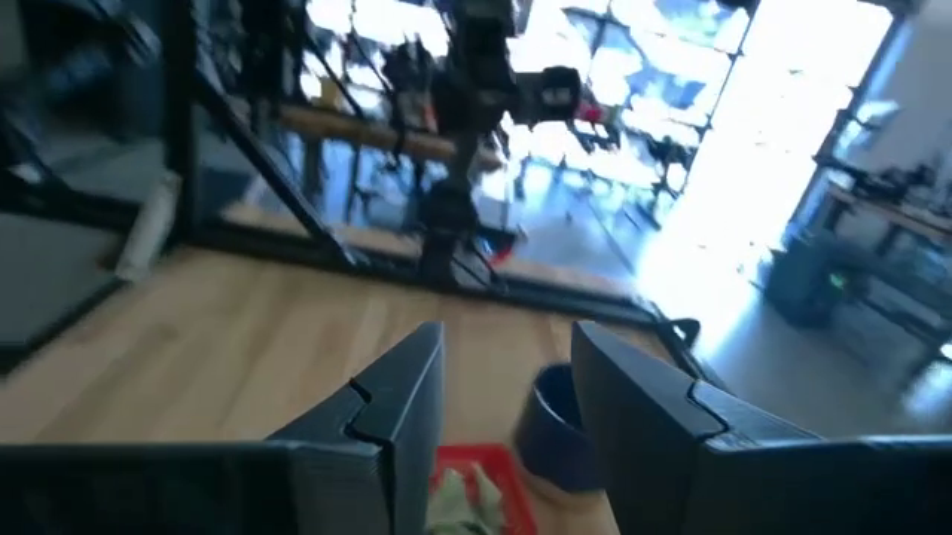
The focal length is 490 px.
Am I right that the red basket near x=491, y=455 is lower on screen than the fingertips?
yes
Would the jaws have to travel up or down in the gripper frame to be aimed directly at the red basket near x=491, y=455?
down
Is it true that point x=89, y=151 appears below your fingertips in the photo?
no
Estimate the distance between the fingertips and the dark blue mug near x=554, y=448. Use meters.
0.335
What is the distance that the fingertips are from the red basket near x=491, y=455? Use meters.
0.316
